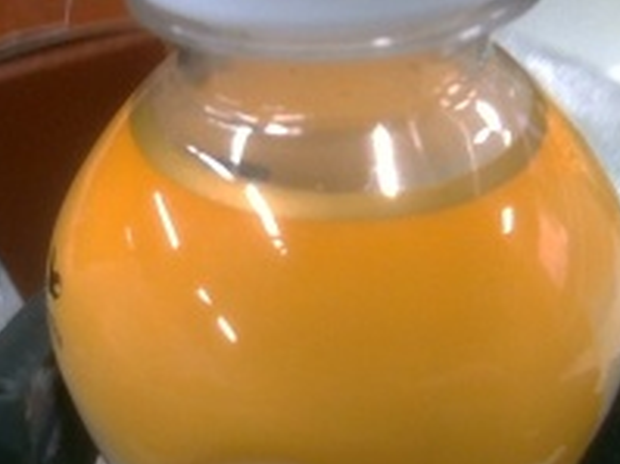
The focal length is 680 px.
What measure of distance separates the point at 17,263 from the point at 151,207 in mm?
88

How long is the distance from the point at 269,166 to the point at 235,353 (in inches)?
0.66

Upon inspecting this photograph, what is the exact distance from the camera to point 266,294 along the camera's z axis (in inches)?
2.27

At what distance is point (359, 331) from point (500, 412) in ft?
0.049

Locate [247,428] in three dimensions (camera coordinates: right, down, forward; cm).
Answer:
(-0.5, 1.7, 5.8)

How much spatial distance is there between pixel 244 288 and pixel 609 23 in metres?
0.425

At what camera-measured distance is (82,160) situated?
0.128 m

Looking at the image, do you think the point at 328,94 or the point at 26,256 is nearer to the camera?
the point at 328,94

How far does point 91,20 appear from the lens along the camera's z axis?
0.120m

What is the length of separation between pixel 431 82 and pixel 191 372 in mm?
33

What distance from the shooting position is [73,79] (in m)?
0.118

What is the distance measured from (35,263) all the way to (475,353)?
107 mm

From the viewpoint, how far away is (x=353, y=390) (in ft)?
0.187

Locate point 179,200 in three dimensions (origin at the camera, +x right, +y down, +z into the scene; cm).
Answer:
(-1.2, -0.3, 6.2)

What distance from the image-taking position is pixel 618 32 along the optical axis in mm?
428

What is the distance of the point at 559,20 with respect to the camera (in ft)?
1.332

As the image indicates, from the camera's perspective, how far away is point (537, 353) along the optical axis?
62 mm

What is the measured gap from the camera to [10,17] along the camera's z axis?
0.412 ft

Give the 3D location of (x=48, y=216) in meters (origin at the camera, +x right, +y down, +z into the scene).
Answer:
(-0.053, -0.003, 0.133)

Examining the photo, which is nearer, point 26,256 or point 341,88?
point 341,88

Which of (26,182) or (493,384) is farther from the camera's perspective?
(26,182)
